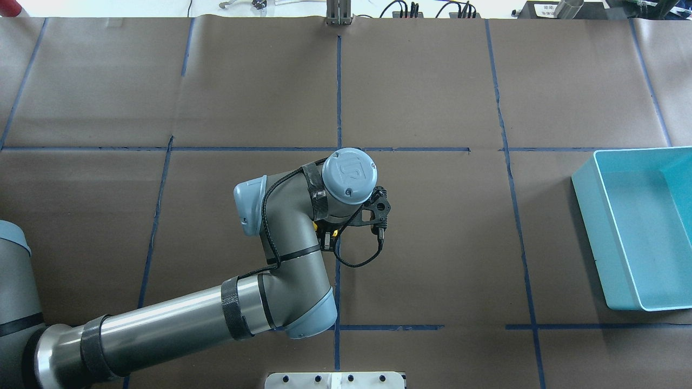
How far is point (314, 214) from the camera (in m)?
0.521
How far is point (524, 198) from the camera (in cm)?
85.8
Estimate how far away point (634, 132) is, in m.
0.926
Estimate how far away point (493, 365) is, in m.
0.734
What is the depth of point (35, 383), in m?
0.428
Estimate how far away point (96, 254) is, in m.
0.800
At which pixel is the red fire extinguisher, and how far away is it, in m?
(8, 8), 1.141 m
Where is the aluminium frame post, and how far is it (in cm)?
(338, 12), 99.2 cm
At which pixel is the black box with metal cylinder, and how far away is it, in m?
(545, 9), 1.099 m
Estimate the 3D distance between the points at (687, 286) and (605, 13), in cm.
79.0
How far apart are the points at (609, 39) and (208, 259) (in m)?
1.168
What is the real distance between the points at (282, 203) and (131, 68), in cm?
75.4
